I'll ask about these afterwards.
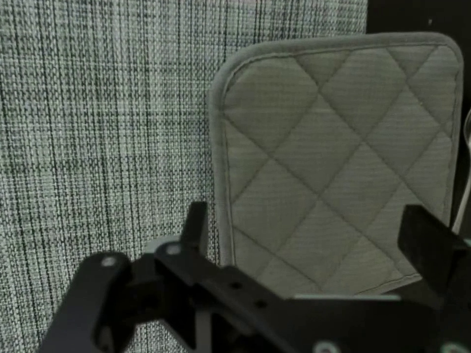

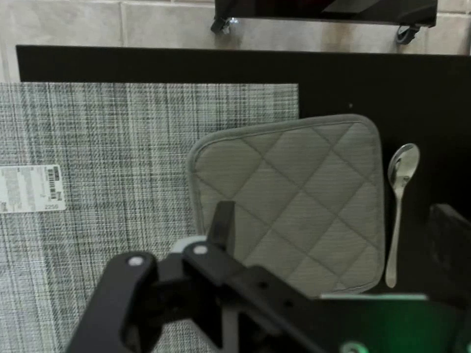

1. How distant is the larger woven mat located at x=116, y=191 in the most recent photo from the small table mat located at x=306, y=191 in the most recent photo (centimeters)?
Around 19.0 centimetres, point to point.
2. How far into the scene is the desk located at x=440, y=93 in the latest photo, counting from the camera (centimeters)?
Maybe 37.5 centimetres.
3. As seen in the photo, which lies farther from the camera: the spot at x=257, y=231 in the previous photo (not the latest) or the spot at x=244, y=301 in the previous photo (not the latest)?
Looks like the spot at x=257, y=231 in the previous photo (not the latest).
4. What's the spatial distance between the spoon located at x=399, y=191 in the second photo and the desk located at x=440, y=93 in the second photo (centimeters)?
It comes to 11.5 centimetres.
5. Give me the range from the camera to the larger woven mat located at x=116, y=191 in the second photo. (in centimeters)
The camera is 36.4 centimetres from the larger woven mat located at x=116, y=191 in the second photo.
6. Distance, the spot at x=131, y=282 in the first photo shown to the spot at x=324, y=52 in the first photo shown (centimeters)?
I'd say 19.0 centimetres.
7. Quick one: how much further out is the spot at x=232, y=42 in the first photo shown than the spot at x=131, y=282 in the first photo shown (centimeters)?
The spot at x=232, y=42 in the first photo shown sits 11.4 centimetres further back.
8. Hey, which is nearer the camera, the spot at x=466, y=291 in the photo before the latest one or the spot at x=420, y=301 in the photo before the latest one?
The spot at x=466, y=291 in the photo before the latest one sits closer.
